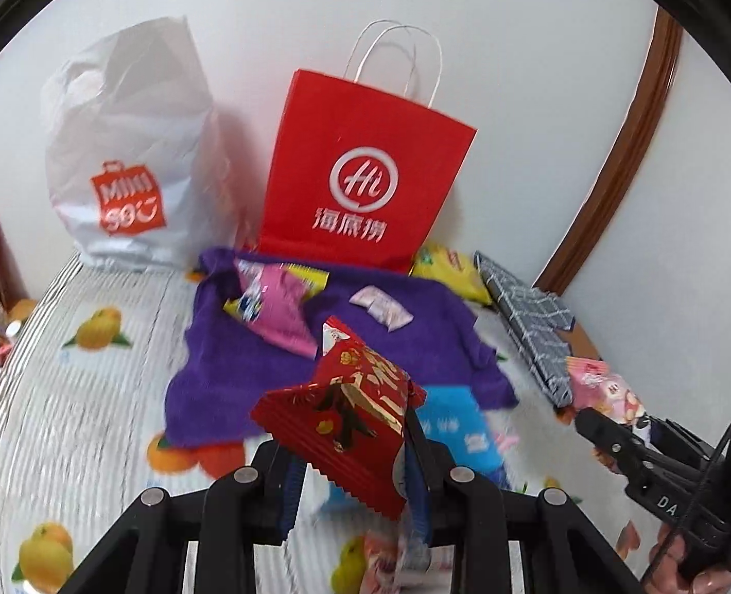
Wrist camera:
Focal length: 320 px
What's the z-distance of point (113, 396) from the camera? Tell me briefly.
Seen from the camera, point (113, 396) lies at a depth of 20.2 centimeters.
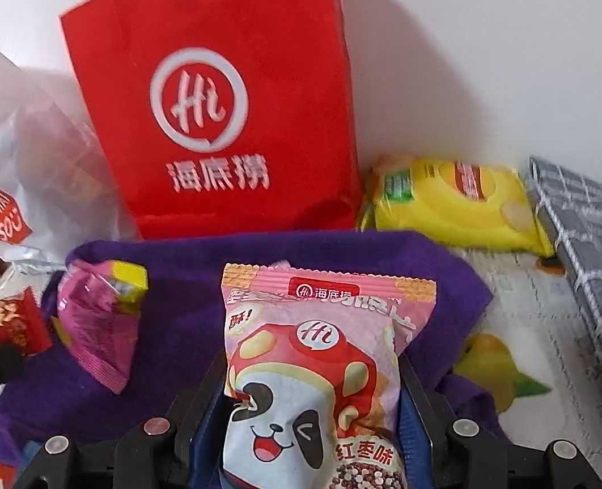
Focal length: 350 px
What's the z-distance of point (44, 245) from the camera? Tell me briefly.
Seen from the camera, point (44, 245) lies at a depth of 31.9 centimeters.
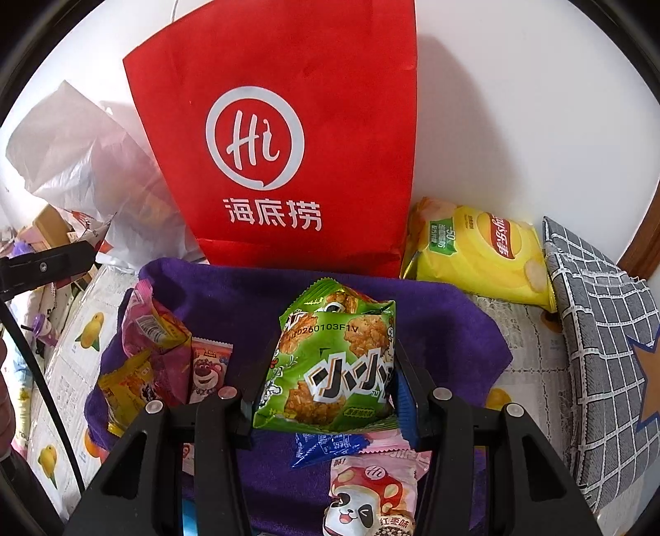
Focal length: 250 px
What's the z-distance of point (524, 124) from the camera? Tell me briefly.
Seen from the camera, point (524, 124) lies at a depth of 17.6 centimeters.
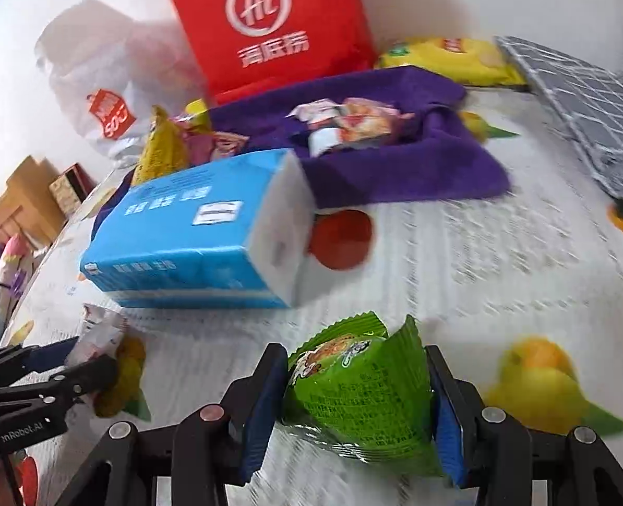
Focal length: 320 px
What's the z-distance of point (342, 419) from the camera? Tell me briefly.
Seen from the camera, point (342, 419) lies at a depth of 8.2 centimeters.
